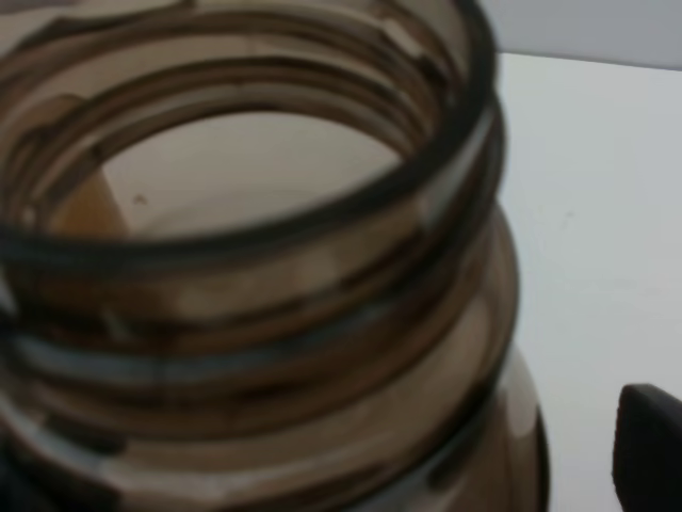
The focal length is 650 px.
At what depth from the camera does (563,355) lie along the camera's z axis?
1.000ft

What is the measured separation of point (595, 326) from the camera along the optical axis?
12.42 inches

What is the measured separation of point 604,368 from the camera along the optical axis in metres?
0.300

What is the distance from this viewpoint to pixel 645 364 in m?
0.302
